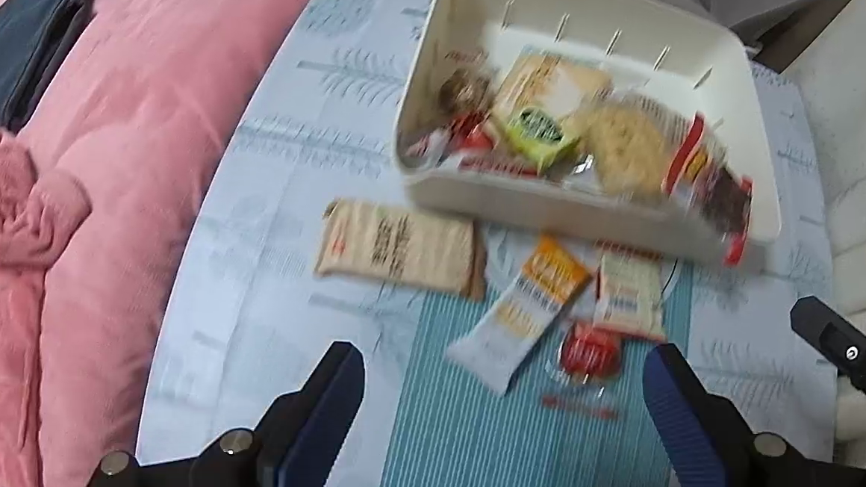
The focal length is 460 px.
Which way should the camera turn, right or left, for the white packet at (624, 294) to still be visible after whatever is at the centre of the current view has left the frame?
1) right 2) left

1

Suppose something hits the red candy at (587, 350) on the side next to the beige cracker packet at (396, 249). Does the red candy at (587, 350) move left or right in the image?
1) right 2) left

1

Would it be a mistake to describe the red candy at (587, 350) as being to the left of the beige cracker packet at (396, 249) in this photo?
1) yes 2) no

1

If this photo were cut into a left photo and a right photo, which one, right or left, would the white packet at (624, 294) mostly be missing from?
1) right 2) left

2

